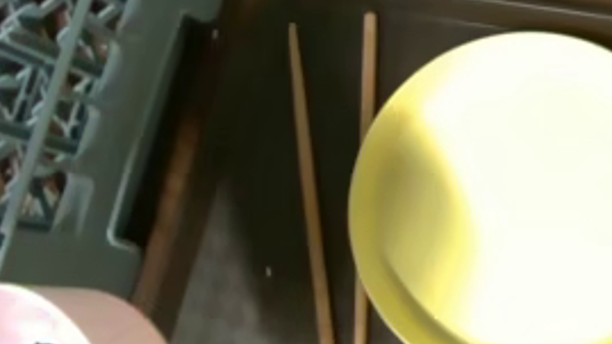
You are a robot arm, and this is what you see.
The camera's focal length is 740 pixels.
[INFO] deeper object, point (333, 183) vs point (567, 169): point (333, 183)
[INFO] point (92, 342) → point (333, 183) length (millimeters): 189
[INFO] larger camera distance point (92, 342) or point (240, 333): point (240, 333)
